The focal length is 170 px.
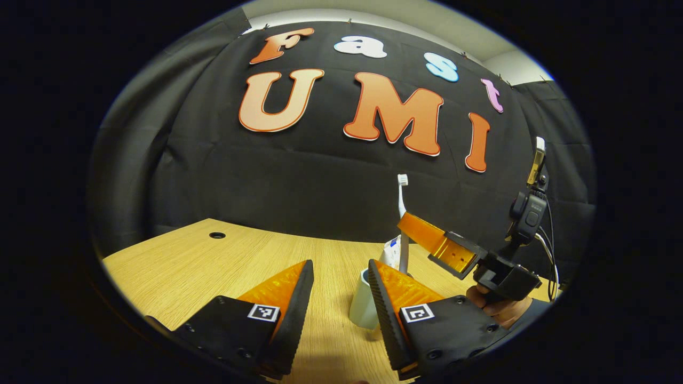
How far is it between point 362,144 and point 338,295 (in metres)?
0.542

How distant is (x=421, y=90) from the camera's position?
1.872ft

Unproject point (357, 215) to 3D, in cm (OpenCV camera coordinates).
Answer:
(6.3, 8.3, 62.5)

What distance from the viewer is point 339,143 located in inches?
23.15

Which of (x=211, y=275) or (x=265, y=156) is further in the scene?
(x=265, y=156)

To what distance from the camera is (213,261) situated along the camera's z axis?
291 mm

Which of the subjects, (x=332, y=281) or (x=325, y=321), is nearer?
(x=325, y=321)

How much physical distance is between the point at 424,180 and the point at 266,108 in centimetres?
71.2

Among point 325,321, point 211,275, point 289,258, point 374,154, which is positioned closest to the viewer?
point 325,321

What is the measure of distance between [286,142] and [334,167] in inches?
8.14

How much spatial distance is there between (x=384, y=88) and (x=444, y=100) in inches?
12.45

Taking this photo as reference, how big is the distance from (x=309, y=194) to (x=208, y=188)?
0.446 m

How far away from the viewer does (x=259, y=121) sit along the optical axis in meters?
0.551

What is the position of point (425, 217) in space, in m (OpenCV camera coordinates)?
(0.354, 0.106, 0.648)

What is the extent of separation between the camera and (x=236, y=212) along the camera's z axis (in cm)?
59.0

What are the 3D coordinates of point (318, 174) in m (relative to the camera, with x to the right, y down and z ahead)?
(-0.078, -0.084, 0.597)

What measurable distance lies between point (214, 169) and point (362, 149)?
23.95 inches

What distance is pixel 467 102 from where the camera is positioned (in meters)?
0.585

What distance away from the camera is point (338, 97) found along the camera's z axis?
0.561 metres

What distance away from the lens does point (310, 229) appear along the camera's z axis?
24.46 inches

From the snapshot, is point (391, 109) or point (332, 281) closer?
point (332, 281)

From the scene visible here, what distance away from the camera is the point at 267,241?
1.609ft

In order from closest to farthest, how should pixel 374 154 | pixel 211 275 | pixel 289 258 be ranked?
pixel 211 275
pixel 289 258
pixel 374 154
